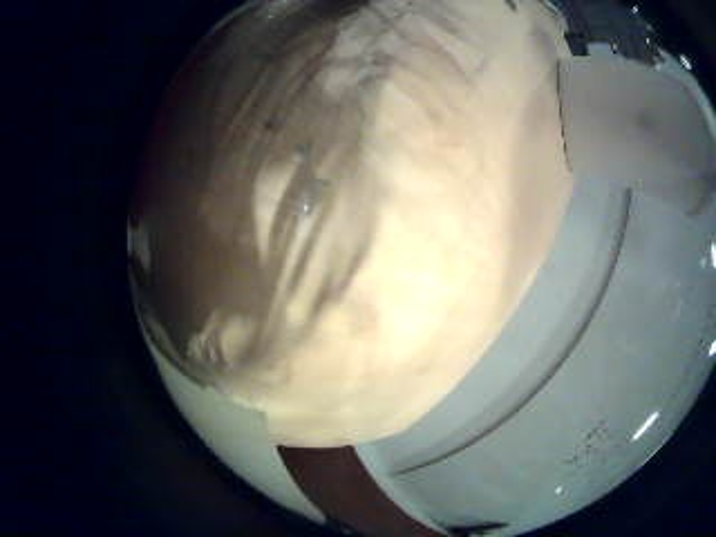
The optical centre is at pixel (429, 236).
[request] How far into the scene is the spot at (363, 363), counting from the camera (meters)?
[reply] 0.081
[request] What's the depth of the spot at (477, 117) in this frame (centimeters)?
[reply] 7.1
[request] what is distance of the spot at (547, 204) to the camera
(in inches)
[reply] 6.2
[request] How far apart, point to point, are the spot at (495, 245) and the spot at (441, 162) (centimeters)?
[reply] 7.4
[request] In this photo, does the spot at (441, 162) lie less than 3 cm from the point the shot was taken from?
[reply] No.
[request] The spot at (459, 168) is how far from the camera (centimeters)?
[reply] 7.5
